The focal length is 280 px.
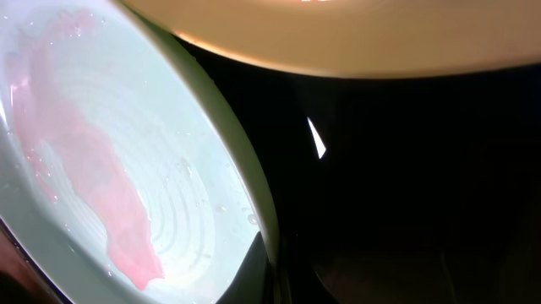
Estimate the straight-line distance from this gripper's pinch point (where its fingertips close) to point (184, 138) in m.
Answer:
0.051

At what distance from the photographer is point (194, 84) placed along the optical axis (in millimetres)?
92

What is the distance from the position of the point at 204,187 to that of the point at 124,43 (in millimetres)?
62

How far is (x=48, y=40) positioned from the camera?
0.375 feet

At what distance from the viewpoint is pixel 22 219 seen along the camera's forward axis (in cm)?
16.4

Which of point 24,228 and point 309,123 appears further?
point 24,228

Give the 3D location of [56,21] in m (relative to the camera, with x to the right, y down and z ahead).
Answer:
(-0.085, -0.052, 0.109)

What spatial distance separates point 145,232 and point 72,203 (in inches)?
2.22

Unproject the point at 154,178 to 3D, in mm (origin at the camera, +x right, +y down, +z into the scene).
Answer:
(-50, 12, 121)

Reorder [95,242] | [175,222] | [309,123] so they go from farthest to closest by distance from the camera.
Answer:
[95,242] > [175,222] > [309,123]

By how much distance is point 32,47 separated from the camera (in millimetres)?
120

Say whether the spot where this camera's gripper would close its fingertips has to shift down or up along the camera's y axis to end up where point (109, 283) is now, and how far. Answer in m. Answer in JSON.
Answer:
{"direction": "down", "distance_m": 0.049}

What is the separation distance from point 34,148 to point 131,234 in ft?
0.244

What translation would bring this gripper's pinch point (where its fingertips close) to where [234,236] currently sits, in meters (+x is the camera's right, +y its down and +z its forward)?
(-0.013, 0.000, 0.017)

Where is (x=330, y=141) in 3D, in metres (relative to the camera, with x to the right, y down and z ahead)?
(0.021, -0.003, 0.093)

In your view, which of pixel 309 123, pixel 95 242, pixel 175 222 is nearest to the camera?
pixel 309 123

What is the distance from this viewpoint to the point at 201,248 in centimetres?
12.2

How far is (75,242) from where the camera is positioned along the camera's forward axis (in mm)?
169

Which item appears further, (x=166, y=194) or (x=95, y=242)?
(x=95, y=242)

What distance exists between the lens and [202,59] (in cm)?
9.7

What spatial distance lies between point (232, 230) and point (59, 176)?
0.111 m

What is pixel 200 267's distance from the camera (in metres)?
0.128

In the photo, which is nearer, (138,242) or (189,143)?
(189,143)

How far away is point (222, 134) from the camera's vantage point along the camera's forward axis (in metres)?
0.092

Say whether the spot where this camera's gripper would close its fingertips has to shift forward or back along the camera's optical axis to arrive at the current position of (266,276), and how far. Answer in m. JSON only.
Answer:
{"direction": "back", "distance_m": 0.029}

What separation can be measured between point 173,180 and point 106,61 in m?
0.055
